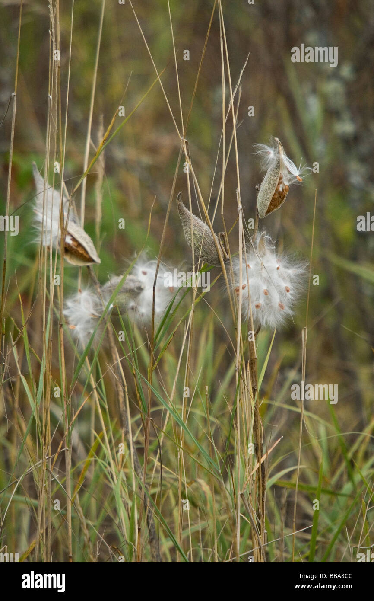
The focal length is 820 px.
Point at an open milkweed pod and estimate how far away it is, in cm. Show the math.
Position in the image: (52, 225)
Edge pixels: (32, 164), (86, 263)
Size in pixels = √((86 − 32)² + (263 − 164)²) = 113 px
Physical size ≈ 11.1 cm
Distance from the camera = focal length × physical size / size in pixels = 820 × 11.1 / 113 = 80.5 cm
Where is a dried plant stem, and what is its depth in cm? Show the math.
Position in the image: (128, 436)
Edge pixels: (90, 265), (157, 561)
Size in pixels = √((157 − 90)² + (561 − 265)²) = 303 px
Physical size ≈ 29.5 cm
Distance from the camera = focal length × physical size / size in pixels = 820 × 29.5 / 303 = 79.8 cm
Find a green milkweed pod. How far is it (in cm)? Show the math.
Position in the image: (275, 177)
Edge pixels: (269, 214), (279, 140)
Size in pixels = √((279 − 269)² + (214 − 140)²) = 75 px
Physical size ≈ 6.7 cm
Distance from the camera = focal length × physical size / size in pixels = 820 × 6.7 / 75 = 73.3 cm
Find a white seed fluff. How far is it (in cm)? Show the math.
Position in the image: (124, 301)
Edge pixels: (67, 321), (172, 286)
Size in pixels = √((172 − 67)² + (321 − 286)²) = 111 px
Physical size ≈ 11.4 cm
Distance from the camera = focal length × physical size / size in pixels = 820 × 11.4 / 111 = 84.2 cm
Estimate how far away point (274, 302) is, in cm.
78.7
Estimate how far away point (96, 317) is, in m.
0.835
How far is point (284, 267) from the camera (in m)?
0.795
